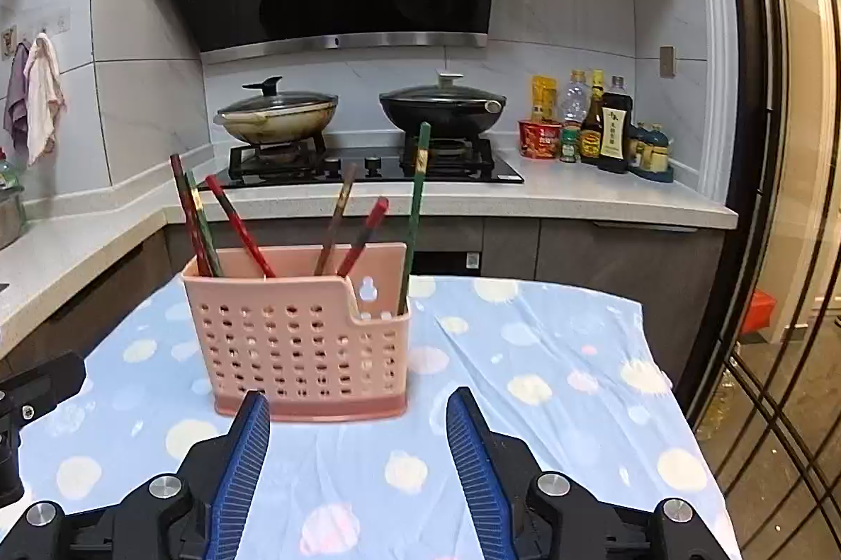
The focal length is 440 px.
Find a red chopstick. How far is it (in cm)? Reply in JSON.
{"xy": [376, 214], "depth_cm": 28.8}
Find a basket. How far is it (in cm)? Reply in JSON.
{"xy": [321, 346], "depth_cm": 35.4}
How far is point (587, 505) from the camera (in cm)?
7.0
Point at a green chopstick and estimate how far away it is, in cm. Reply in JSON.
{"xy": [424, 135], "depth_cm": 32.3}
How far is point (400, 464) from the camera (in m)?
0.341
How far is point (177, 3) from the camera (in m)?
1.035
